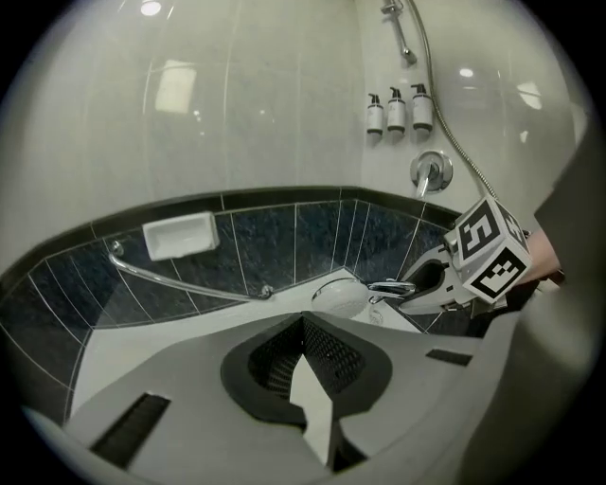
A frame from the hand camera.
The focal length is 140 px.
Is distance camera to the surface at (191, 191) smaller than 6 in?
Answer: no
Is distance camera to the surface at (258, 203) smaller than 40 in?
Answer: yes
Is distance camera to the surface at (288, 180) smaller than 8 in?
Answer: no
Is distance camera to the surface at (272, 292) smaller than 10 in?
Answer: no
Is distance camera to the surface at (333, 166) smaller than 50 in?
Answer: yes
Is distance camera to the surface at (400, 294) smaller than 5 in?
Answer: no
